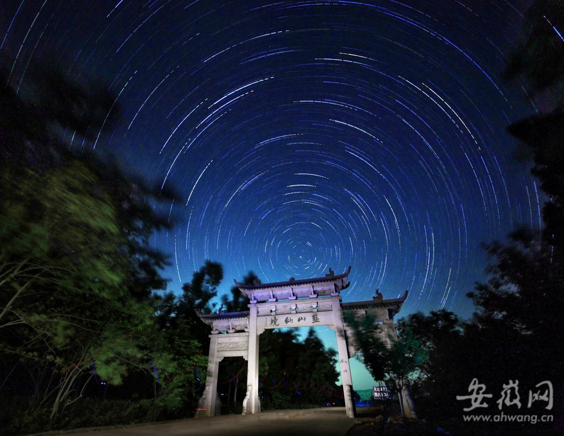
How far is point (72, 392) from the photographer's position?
41.5 ft

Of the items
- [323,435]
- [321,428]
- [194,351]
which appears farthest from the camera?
[194,351]

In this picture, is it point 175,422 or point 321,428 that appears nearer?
point 321,428

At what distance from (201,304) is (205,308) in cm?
48

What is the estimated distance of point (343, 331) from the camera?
47.1 feet

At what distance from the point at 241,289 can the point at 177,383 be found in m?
5.81

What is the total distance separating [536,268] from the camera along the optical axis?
8.93m

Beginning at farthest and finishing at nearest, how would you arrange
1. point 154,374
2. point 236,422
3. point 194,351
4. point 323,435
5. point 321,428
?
point 194,351 > point 154,374 > point 236,422 > point 321,428 > point 323,435

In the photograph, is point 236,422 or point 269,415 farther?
point 269,415

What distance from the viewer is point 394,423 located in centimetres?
943

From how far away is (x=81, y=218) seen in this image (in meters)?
6.30

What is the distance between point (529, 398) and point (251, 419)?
9.18 meters

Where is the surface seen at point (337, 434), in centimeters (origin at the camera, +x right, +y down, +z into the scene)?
(142, 550, 680)

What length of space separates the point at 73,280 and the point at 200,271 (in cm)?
1991

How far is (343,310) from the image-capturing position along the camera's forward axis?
49.4ft

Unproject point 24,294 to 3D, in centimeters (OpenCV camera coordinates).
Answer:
(-636, 188, 658)

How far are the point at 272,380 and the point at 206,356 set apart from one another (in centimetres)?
1018

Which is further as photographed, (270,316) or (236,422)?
(270,316)

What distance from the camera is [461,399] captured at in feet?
32.0

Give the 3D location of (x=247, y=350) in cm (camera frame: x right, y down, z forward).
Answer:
(-198, 766, 1539)

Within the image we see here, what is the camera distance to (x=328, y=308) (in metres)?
15.2

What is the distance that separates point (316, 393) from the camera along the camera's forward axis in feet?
94.4

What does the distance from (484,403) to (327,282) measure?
8.67m
